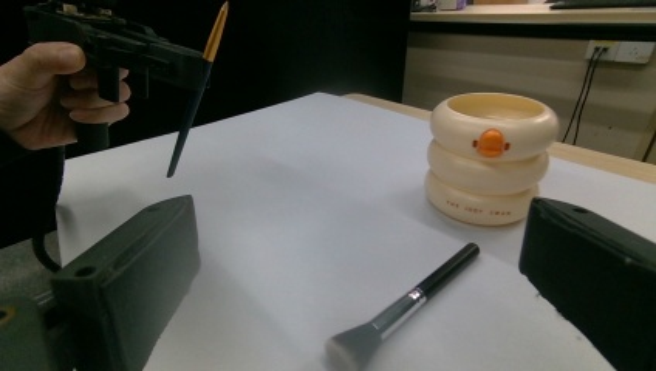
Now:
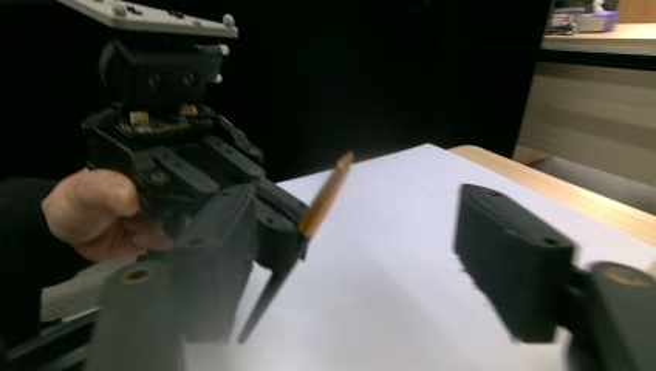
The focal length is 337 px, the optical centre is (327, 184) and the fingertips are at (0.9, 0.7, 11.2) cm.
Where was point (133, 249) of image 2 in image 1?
[62, 133]
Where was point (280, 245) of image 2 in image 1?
[194, 64]
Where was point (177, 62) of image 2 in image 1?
out of view
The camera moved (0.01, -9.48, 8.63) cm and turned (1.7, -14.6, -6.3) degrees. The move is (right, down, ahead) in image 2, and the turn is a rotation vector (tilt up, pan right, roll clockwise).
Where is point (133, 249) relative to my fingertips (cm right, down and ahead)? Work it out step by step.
In image 1: (62, 133)
Lens distortion: small
Without the rotation = (62, 133) rotated by (-1.7, 14.6, 6.3) degrees = (186, 129)
Shift in y = 129 - 249 = -120 px
Pixels from centre = 129 - 184 = -55 px
Depth = (focal length * move down - pixels from centre * move ahead) / shift = (337 * (-9.48) - (-55) * 8.63) / (-120) = (-3194.76 - (-474.65)) / (-120) = -2720.11 / (-120) = 22.7 cm
Right of the camera = (x - centre x) * depth / focal length = (133 - 327) * 22.7 / 337 = -13.1 cm
Down from the camera = (y - centre y) * depth / focal length = (249 - 184) * 22.7 / 337 = 4.4 cm
Offset = (right, down, depth) - fingertips = (-13.1, 4.4, 22.7) - (0.9, 0.7, 11.2) = (-14.0, 3.7, 11.5) cm
Between the fingers? no
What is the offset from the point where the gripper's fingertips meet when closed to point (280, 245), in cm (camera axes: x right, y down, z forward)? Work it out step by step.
In image 1: (194, 64)
Lens distortion: small
Without the rotation = (194, 64) rotated by (-1.7, 14.6, 6.3) degrees = (299, 73)
Shift in y = 73 - 245 = -172 px
Pixels from centre = 73 - 184 = -111 px
Depth = (focal length * move down - pixels from centre * move ahead) / shift = (337 * (-9.48) - (-111) * 8.63) / (-172) = (-3194.76 - (-957.93)) / (-172) = -2236.83 / (-172) = 13.0 cm
Right of the camera = (x - centre x) * depth / focal length = (280 - 327) * 13.0 / 337 = -1.8 cm
Down from the camera = (y - centre y) * depth / focal length = (245 - 184) * 13.0 / 337 = 2.4 cm
Offset = (right, down, depth) - fingertips = (-1.8, 2.4, 13.0) - (0.9, 0.7, 11.2) = (-2.7, 1.7, 1.8) cm
Between the fingers? no
